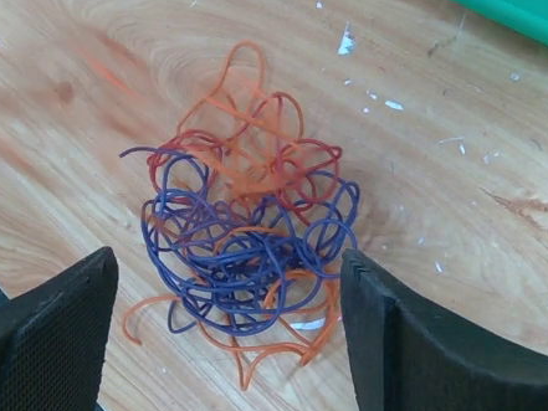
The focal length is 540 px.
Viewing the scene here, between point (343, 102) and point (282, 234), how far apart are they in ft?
0.239

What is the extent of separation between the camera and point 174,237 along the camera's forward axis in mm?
277

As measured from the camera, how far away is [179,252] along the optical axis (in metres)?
0.274

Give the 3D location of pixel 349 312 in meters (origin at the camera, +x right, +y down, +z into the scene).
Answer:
(0.019, 0.027, 0.136)

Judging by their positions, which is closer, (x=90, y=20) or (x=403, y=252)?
(x=403, y=252)

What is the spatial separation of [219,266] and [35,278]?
12.1 cm

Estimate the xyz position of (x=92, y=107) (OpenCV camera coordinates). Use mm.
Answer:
(-109, -59, 315)

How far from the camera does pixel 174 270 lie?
0.911 feet

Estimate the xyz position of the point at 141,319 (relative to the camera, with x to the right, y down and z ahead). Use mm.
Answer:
(-70, 60, 278)

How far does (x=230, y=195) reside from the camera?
0.893ft

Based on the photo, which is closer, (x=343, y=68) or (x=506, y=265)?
(x=506, y=265)

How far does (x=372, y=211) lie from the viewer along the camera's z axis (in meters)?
0.252

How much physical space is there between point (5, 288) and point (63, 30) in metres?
0.165

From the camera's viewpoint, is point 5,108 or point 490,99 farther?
point 5,108

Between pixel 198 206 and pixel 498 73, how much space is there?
15.7cm

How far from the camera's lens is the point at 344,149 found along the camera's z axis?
262 mm

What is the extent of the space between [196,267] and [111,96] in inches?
4.77

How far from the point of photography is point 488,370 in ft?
0.226

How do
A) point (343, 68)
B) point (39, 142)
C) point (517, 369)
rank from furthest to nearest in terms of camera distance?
point (39, 142)
point (343, 68)
point (517, 369)

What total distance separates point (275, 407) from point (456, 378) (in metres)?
0.196

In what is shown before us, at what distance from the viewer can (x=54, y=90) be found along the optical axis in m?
0.327

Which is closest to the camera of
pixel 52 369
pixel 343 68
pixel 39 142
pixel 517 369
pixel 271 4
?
pixel 517 369

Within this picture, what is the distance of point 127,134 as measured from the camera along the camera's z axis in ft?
0.995
